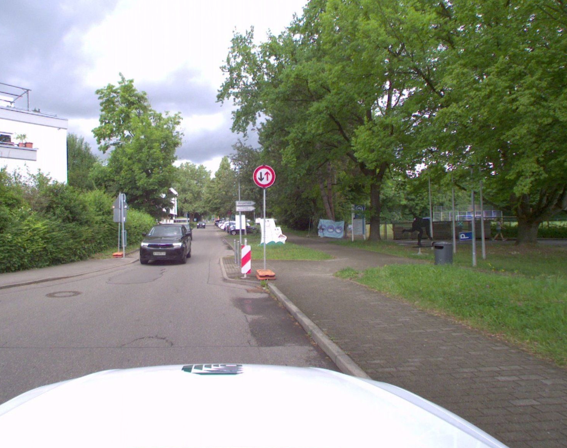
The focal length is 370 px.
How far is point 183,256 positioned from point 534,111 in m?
12.0

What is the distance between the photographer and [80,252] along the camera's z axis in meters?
14.1

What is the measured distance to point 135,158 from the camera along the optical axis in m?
31.1

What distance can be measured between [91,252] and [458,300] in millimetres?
14371

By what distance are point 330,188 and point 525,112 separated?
90.5 feet

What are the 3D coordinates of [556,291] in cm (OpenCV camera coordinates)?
(383, 97, 641)

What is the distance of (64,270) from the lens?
11.0 meters

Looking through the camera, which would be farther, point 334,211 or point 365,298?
point 334,211

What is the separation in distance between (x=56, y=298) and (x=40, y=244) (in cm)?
561

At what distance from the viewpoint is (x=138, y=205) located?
3164 centimetres

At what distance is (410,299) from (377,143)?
11.8 metres

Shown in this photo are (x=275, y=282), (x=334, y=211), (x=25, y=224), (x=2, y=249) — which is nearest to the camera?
(x=275, y=282)

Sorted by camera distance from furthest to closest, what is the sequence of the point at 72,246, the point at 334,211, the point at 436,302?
the point at 334,211 → the point at 72,246 → the point at 436,302

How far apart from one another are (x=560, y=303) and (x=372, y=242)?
22.4 m

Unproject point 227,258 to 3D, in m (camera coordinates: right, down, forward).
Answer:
(-2.53, 1.45, 15.59)

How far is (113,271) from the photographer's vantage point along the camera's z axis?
457 inches

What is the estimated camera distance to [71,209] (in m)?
13.4

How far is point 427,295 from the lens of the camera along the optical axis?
21.9 feet

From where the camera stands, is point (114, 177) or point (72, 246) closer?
point (72, 246)

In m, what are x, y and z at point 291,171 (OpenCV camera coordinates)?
(0.24, -3.53, 26.03)

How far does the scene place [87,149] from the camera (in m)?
35.7

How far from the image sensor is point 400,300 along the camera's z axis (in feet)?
22.7

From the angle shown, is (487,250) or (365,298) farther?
(487,250)
